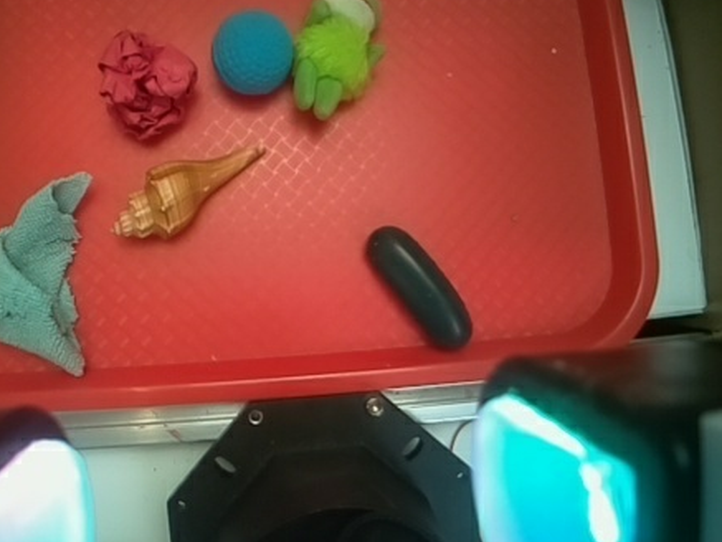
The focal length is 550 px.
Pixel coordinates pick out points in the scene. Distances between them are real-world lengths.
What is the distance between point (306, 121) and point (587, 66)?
161 mm

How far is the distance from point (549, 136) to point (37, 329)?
28.0 cm

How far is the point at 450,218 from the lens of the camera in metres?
0.295

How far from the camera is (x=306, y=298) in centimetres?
28.3

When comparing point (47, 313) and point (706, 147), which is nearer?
point (47, 313)

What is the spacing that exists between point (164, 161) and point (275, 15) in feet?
0.300

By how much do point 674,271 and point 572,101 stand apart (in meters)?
0.111

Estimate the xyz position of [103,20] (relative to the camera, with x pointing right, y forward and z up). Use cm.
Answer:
(-13.5, 26.6, 13.3)

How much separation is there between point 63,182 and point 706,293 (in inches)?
13.79

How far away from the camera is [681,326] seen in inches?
12.67

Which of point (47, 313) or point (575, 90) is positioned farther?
point (575, 90)

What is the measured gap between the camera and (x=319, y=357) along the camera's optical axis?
28.0 cm

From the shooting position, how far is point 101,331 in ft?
0.871

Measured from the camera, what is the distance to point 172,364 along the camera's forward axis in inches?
10.70

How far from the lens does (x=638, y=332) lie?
0.318 m

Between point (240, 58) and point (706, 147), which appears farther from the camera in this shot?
point (706, 147)

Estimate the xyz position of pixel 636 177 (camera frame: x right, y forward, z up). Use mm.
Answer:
(145, 298, 49)

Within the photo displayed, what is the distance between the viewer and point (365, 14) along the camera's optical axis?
261mm

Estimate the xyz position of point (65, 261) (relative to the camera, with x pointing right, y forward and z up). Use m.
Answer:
(-0.146, 0.253, 0.004)

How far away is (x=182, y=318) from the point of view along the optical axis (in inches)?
10.72

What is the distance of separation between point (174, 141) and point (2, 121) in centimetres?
9.2
